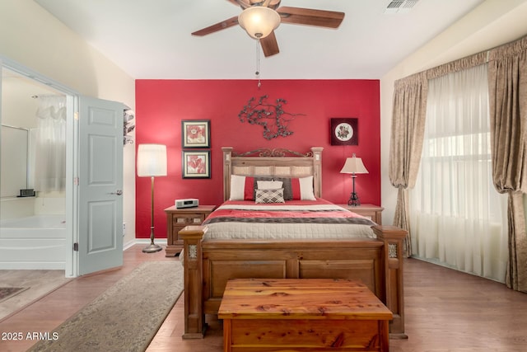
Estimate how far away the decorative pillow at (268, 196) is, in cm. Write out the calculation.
Edges: (255, 196), (283, 195)
True size ≈ 37.1 cm
Apparent size = √((283 - 255)² + (196 - 195)²) = 28 px
Focal length ≈ 250 px
Distance from the camera = focal length · true size / apparent size = 250 · 37.1 / 28 = 331.2 cm
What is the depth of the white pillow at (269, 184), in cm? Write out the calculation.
Edges: (257, 185), (282, 185)
True size ≈ 36.0 cm
Apparent size = 282 - 257 = 25 px
Distance from the camera = focal length · true size / apparent size = 250 · 36.0 / 25 = 360.0 cm
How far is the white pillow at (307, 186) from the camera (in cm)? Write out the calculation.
Edges: (305, 177), (308, 200)
True size ≈ 34.1 cm
Apparent size = √((308 - 305)² + (200 - 177)²) = 23 px
Distance from the camera = focal length · true size / apparent size = 250 · 34.1 / 23 = 370.7 cm
